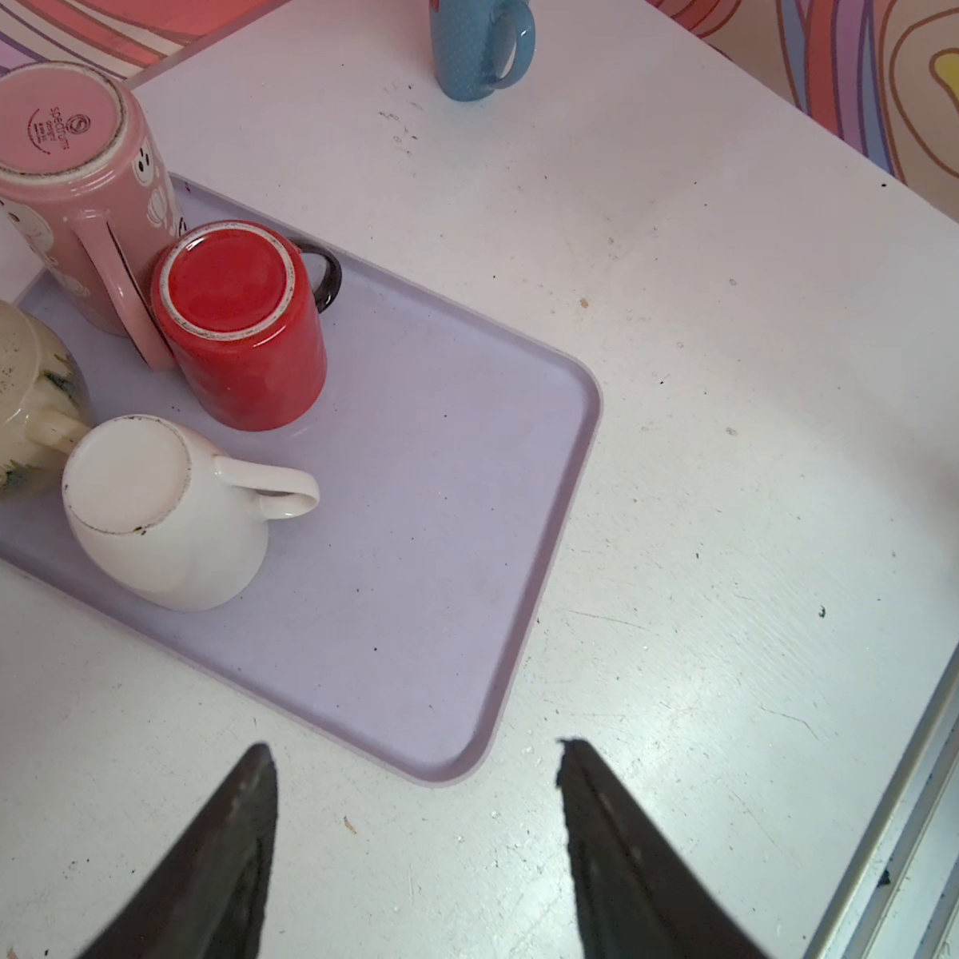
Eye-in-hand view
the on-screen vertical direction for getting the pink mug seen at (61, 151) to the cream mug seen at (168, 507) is down
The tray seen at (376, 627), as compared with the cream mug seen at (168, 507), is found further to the right in the image.
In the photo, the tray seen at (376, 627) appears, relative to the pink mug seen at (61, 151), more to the right.
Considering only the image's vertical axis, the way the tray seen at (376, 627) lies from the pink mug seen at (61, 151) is down.
